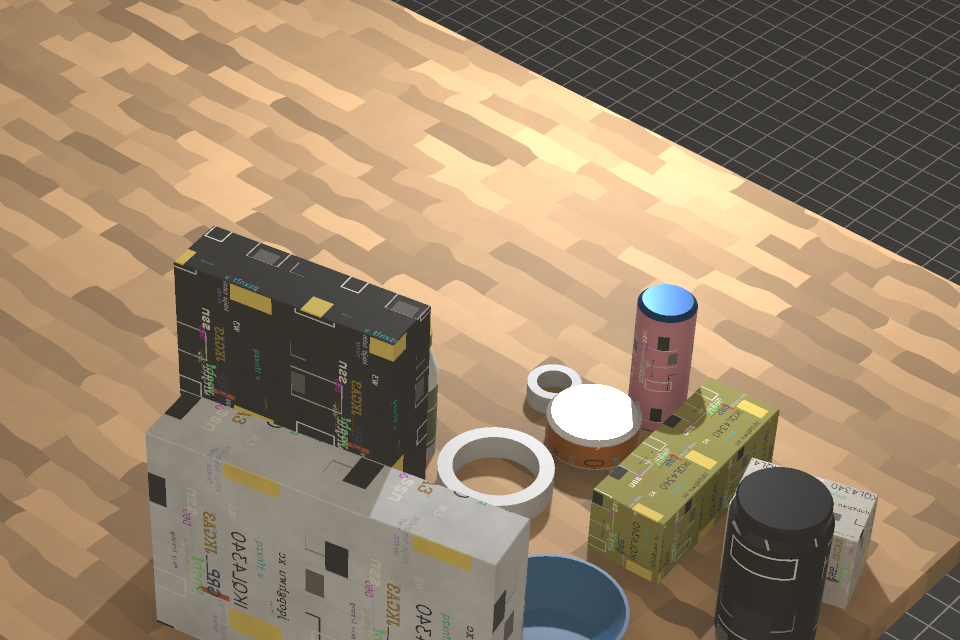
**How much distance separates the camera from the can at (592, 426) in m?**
2.13

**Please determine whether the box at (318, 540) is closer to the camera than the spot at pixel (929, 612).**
yes

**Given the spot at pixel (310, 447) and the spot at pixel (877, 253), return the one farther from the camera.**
spot at pixel (877, 253)

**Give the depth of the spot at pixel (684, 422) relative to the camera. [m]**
2.09

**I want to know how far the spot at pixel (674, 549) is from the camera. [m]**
2.03

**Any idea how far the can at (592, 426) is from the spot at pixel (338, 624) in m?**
0.37

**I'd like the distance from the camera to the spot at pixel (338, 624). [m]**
1.87

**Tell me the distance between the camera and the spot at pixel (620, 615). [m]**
1.96

